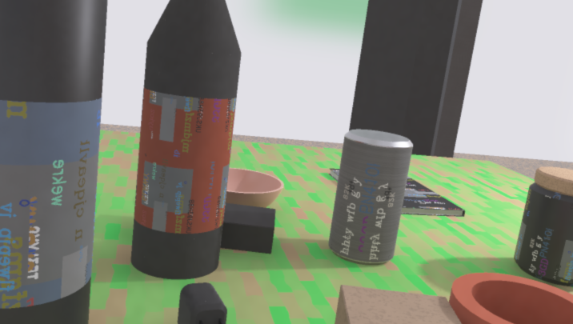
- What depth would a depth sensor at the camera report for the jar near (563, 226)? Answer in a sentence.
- I'd estimate 53.6cm.
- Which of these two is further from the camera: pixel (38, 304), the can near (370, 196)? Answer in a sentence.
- The can near (370, 196) is deeper.
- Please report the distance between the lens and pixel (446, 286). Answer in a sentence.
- The depth is 51.5cm.
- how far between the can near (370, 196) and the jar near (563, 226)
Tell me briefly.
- Estimated: 19.0cm.
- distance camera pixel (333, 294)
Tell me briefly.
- Around 46.9cm.
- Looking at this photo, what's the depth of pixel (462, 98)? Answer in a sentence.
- The camera is 276.2cm from pixel (462, 98).
